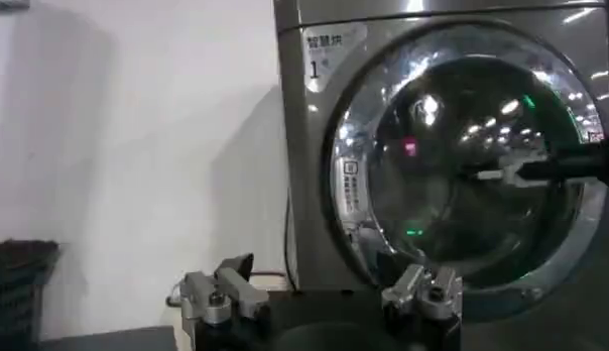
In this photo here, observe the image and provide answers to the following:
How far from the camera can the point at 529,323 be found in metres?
0.665

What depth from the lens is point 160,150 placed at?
4.477ft

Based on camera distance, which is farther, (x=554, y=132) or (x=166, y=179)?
(x=166, y=179)

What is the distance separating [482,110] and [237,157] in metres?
0.945

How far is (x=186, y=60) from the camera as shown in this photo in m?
1.373

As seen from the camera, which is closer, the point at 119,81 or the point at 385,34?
the point at 385,34

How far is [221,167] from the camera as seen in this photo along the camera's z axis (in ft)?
4.493

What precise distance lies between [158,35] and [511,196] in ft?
4.533

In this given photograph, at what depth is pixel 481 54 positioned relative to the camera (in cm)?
64.4

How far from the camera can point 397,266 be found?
2.071ft

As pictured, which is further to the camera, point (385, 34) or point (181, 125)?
point (181, 125)

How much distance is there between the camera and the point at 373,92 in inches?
25.20

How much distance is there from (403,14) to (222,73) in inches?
35.47

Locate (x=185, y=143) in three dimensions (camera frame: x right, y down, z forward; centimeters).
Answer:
(-49.2, -13.0, 136.7)

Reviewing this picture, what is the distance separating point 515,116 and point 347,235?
0.419 meters

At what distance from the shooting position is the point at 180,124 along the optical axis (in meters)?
1.368

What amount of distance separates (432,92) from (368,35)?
6.64 inches

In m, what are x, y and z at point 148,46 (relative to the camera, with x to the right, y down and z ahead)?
(-0.641, -0.528, 1.370)

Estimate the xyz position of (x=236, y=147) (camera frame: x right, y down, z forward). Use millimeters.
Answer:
(-281, -113, 1373)

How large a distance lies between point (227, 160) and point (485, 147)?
977 millimetres

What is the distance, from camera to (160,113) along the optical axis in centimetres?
136.7
